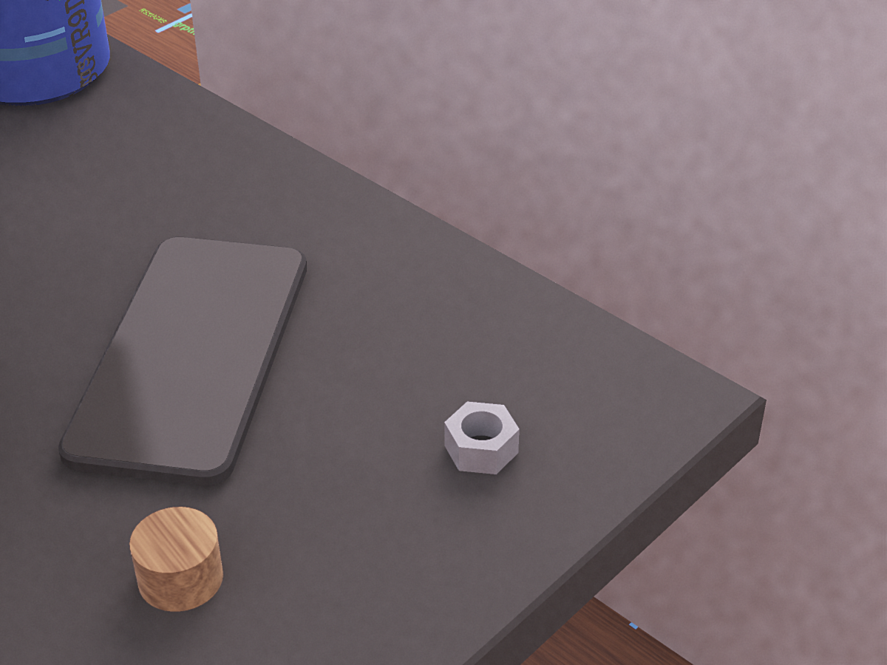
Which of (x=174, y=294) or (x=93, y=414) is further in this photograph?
(x=174, y=294)

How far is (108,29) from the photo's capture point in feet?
6.839

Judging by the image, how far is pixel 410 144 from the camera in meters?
1.187

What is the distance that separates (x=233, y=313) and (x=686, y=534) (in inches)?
24.98

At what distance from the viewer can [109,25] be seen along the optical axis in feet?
6.864

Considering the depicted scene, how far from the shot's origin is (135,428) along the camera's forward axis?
1.950 feet

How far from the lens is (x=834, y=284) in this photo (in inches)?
37.44

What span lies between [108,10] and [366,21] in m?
1.083

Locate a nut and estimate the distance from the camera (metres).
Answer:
(484, 425), 0.598 metres

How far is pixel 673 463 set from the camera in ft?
1.936

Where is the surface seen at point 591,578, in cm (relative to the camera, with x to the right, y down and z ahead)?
(5.6, 9.3, 56.5)

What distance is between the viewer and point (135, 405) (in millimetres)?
604

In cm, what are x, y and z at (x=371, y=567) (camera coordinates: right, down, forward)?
(-2.7, 8.7, 55.1)

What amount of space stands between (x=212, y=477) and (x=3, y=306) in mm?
153

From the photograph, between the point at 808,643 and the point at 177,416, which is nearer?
the point at 177,416

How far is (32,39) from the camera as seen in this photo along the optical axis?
758 mm

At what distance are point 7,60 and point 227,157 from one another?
12.5 cm

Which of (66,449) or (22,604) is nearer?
(22,604)
